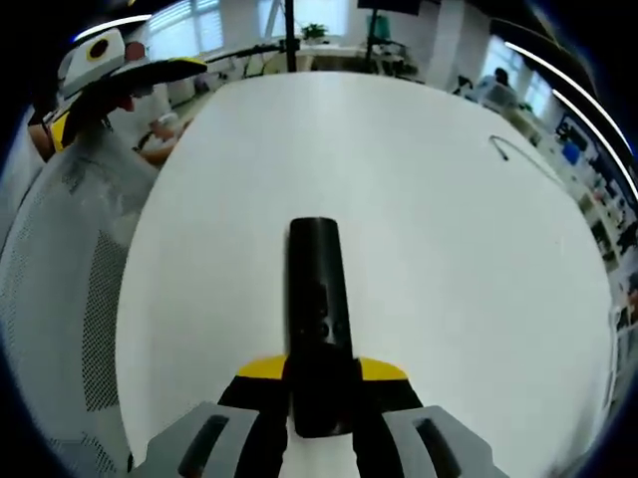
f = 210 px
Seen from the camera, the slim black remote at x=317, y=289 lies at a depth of 5.0 in.
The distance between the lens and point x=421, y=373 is 4.6 in.
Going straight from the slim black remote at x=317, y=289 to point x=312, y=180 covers 4.8 in.
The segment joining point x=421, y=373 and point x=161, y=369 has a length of 7.5 in.
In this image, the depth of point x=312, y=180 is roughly 7.9 in.
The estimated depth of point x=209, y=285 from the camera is 5.7 in.
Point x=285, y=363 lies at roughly 3.6 in from the camera.
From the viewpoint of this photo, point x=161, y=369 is 4.3 in away.
